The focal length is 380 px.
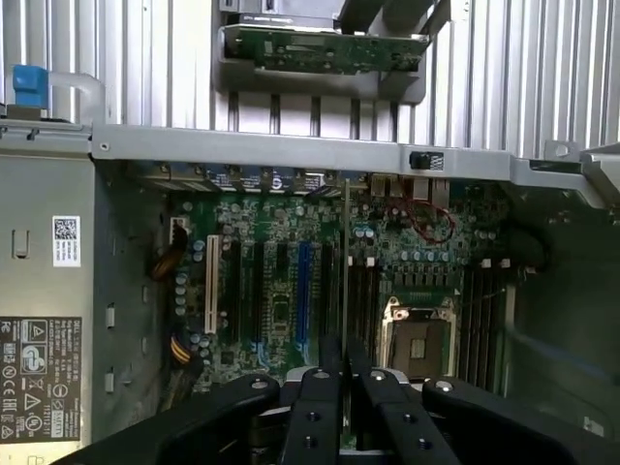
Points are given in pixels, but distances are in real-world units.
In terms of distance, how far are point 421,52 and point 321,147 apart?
173 millimetres

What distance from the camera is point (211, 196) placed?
0.34 m

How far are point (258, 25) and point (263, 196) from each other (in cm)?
13.8

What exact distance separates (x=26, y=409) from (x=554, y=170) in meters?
0.33

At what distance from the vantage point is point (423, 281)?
36.7 centimetres

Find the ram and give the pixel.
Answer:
(347,290)

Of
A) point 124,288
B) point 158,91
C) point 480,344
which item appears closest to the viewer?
point 124,288

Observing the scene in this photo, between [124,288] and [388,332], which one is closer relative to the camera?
[124,288]

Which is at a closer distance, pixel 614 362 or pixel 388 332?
pixel 614 362

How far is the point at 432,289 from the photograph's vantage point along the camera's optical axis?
1.225 feet

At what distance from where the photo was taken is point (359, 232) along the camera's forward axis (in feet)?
1.16

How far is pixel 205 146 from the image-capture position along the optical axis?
7.62 inches

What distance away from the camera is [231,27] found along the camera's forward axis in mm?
285

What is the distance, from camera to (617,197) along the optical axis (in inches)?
9.18

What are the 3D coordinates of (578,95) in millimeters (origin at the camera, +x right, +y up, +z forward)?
(293, 154, 410)

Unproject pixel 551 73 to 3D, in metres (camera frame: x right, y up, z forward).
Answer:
(0.261, 0.176, 0.405)

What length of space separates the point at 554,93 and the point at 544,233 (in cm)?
17.7

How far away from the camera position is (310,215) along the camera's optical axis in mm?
356
